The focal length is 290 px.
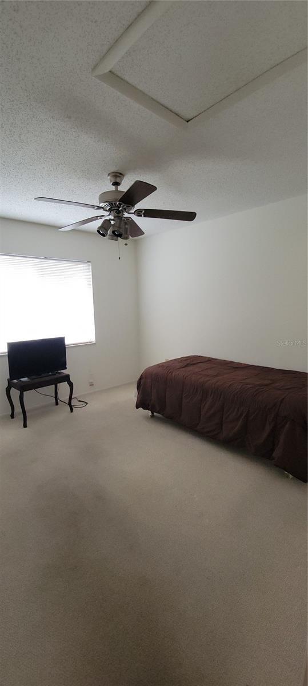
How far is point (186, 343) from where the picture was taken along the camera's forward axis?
15.3 feet

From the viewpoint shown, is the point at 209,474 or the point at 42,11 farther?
the point at 209,474

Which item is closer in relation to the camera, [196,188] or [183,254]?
[196,188]

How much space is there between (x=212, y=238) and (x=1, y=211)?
2750 mm

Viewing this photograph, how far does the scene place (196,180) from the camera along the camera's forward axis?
107 inches

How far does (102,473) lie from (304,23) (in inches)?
119

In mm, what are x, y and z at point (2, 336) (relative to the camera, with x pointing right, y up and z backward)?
(-2023, 80, -3854)

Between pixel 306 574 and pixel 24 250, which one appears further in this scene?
pixel 24 250

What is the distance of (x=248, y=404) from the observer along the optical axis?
262 centimetres

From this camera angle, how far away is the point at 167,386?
340 centimetres

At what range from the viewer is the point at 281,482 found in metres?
2.33

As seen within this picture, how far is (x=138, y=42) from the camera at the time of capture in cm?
125

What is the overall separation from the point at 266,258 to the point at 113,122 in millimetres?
2415

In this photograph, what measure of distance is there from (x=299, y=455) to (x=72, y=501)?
181cm

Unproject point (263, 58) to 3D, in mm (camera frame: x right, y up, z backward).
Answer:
(518, 1349, -1368)

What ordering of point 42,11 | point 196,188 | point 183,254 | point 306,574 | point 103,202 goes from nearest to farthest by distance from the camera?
point 42,11 < point 306,574 < point 103,202 < point 196,188 < point 183,254

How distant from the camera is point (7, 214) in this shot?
3594mm

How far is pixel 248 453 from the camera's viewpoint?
2795mm

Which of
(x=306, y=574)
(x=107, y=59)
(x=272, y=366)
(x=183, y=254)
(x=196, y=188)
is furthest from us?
(x=183, y=254)

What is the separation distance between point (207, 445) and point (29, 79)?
306 cm

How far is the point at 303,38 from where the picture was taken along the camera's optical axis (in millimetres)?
1272

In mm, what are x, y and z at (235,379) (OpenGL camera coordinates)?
(853, -387, -3031)

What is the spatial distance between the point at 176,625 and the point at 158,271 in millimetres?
4405
